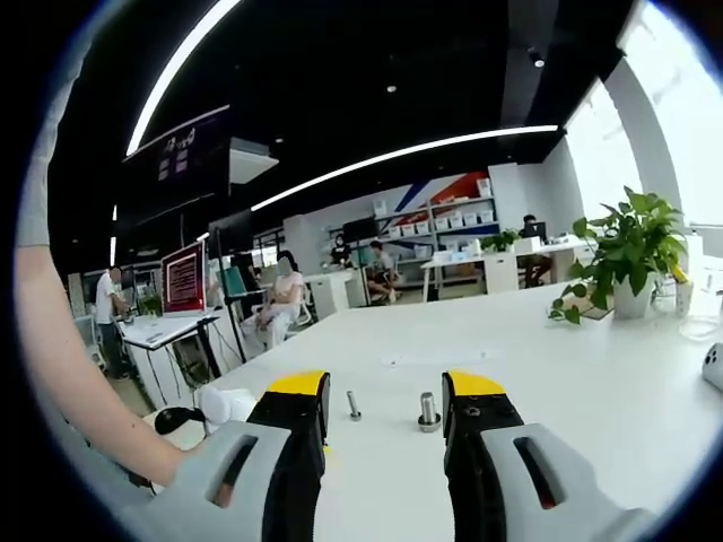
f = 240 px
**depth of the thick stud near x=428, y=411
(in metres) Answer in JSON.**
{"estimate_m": 0.28}

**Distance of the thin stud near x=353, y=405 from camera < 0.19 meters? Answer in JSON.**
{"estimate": false}

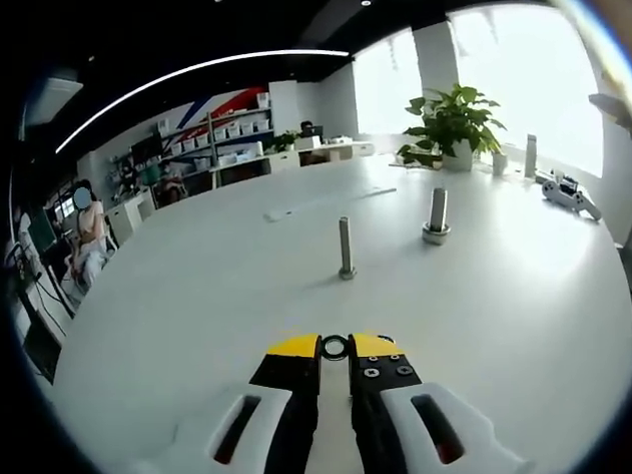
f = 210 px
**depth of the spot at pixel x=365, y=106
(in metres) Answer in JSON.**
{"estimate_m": 3.29}

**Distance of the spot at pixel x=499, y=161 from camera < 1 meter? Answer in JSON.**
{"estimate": true}

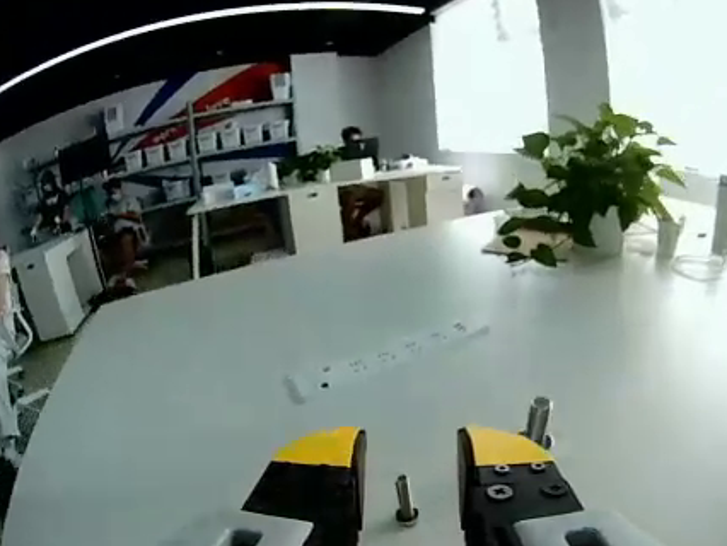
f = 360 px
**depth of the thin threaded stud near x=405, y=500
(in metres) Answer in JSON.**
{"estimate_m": 0.22}

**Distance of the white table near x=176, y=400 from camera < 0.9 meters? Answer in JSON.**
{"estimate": true}

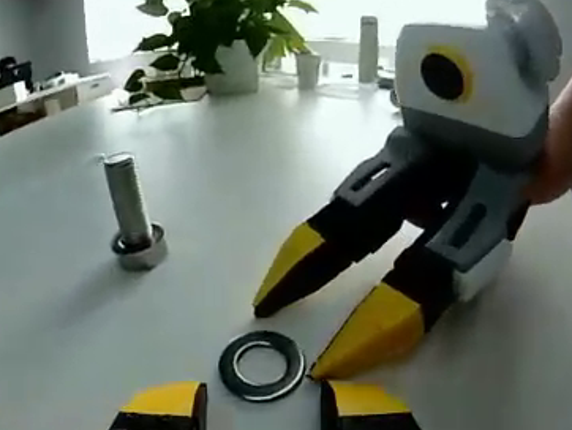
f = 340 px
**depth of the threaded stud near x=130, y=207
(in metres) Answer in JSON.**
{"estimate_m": 0.16}

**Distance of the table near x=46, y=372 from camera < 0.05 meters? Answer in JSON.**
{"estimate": false}

